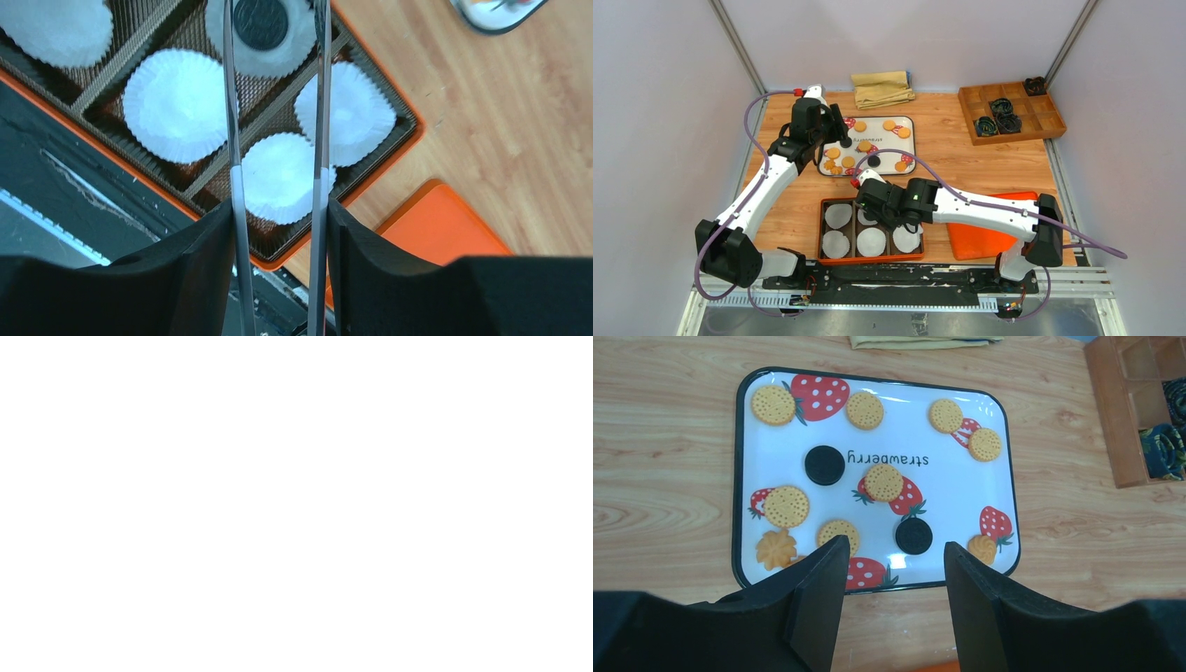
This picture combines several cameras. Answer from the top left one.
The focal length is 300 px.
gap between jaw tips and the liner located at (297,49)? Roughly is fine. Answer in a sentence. Distance from the claw tips to the liner located at (297,49) is estimated at 169 mm.
